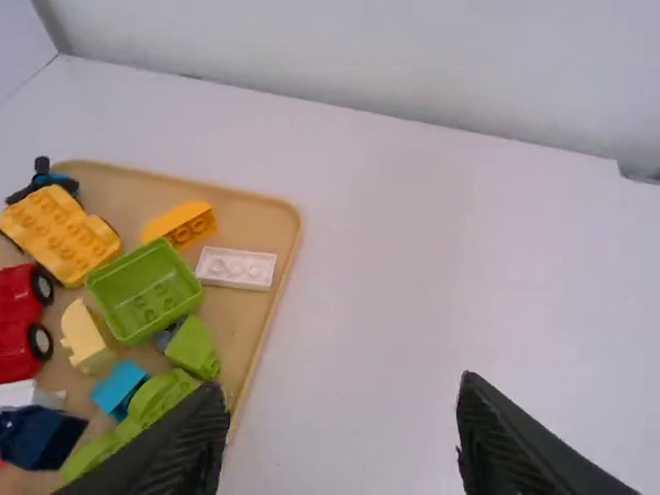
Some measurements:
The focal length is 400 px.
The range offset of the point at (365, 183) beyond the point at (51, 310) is 10.5 centimetres.
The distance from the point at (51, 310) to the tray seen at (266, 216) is 19.2 centimetres.
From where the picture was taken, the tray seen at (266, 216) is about 38.5 centimetres away.
